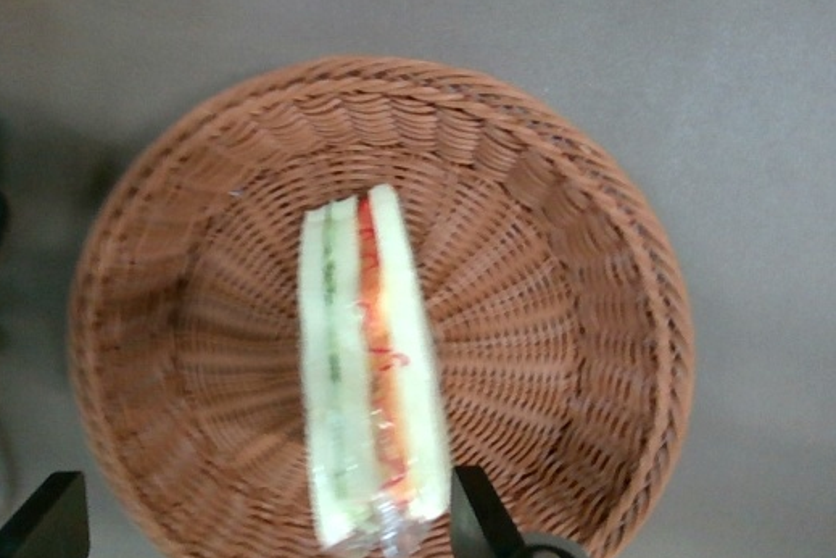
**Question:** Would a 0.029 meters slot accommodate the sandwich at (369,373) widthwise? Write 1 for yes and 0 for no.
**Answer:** 0

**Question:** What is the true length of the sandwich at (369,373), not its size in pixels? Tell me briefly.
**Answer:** It comes to about 0.152 meters.

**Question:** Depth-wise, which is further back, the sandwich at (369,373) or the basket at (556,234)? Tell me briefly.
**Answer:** The basket, by depth.

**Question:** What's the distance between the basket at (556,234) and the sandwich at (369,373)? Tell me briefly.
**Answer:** Approximately 0.121 meters.

